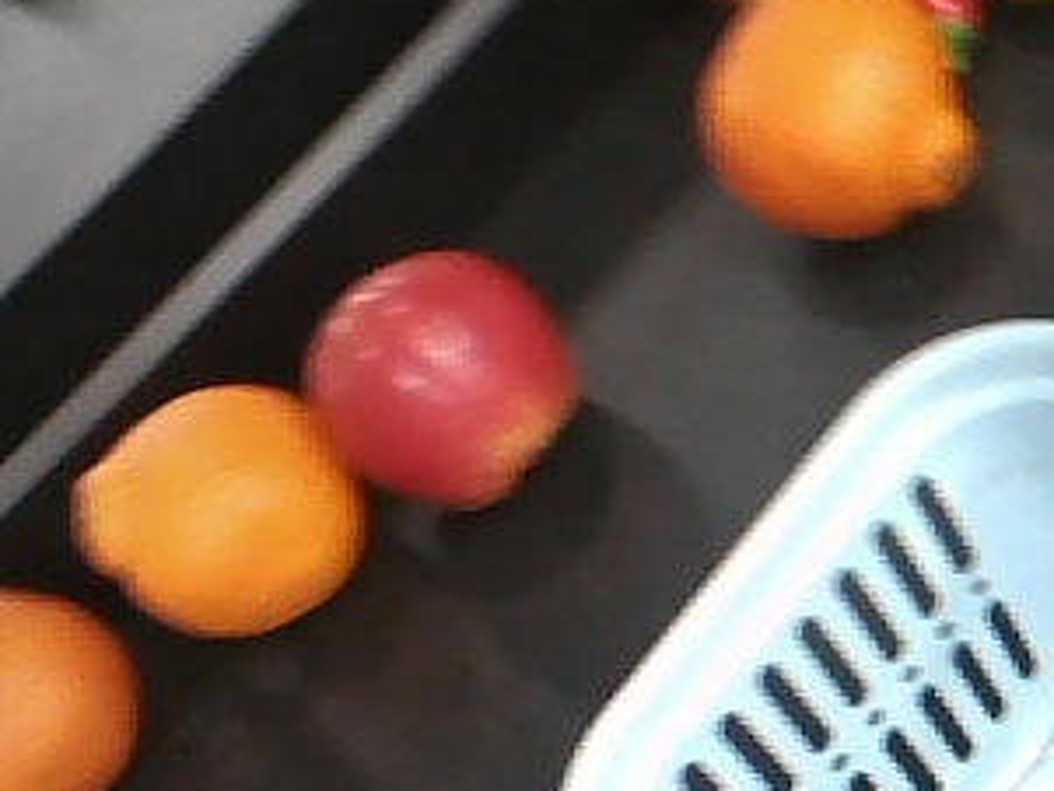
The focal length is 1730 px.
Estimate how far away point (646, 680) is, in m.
0.425
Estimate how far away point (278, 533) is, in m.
0.627
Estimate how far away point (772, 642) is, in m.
0.437
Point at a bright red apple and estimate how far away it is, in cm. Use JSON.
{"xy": [442, 372], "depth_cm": 60.8}
